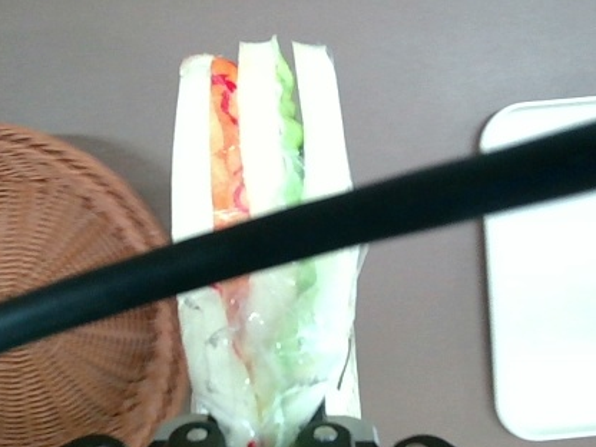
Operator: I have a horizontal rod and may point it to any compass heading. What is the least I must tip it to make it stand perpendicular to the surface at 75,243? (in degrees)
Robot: 89
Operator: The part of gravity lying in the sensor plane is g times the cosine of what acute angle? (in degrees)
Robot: 84
